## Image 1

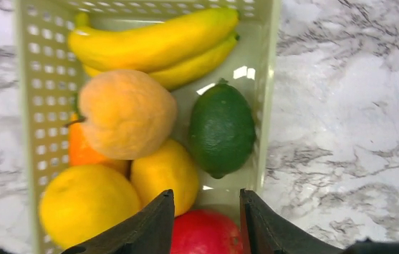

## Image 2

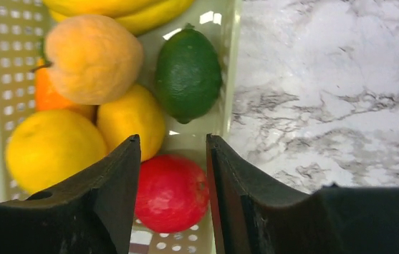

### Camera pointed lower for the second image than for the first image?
yes

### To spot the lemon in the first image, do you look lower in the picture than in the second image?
yes

